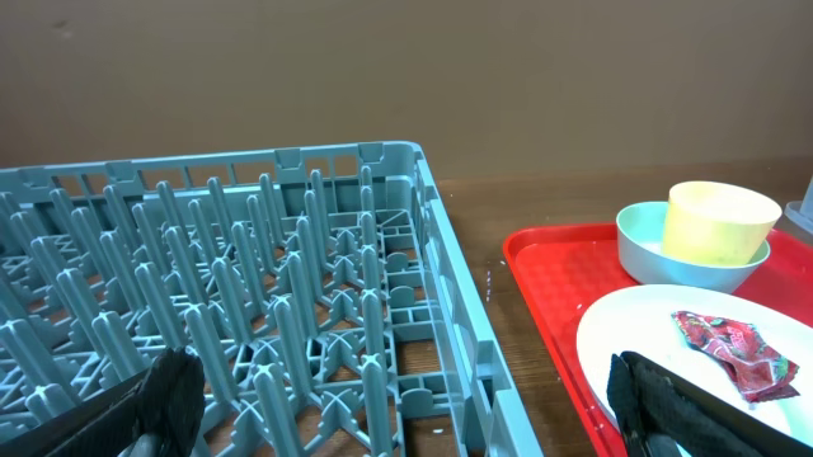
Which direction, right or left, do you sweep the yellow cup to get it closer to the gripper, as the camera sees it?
Left.
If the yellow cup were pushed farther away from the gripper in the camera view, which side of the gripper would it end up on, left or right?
Right.
